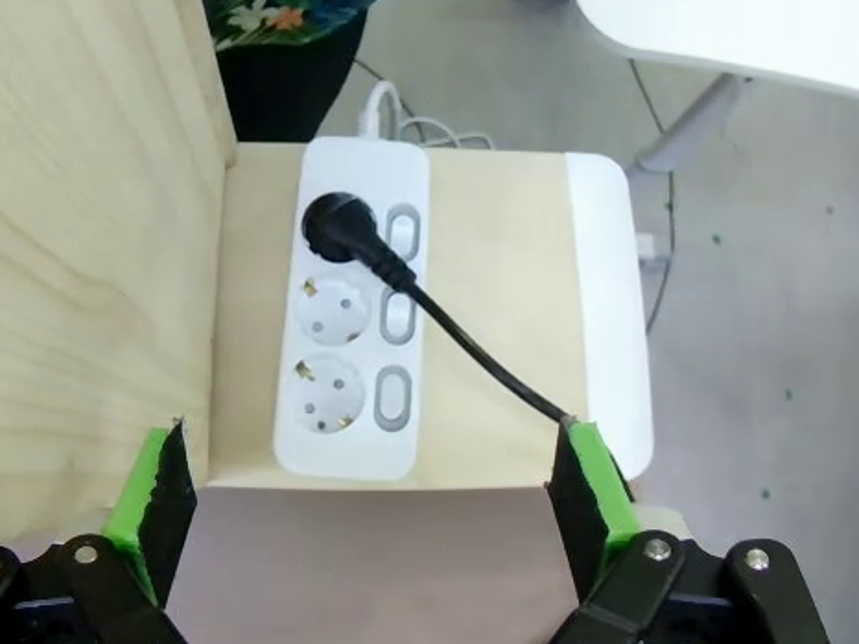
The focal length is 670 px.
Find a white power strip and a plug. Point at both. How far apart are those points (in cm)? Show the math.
White power strip: pixel (351, 360), depth ≈ 32.1 cm
Plug: pixel (340, 226), depth ≈ 33.3 cm
Difference across the image ≈ 6.6 cm
Depth difference = 33.3 − 32.1 = 1.2 cm
Total distance = √(difference across the image² + depth difference²) = √(6.6² + 1.2²) = 6.7 cm
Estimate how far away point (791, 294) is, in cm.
144.2
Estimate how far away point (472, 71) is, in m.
1.572
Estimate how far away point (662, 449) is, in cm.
131.8
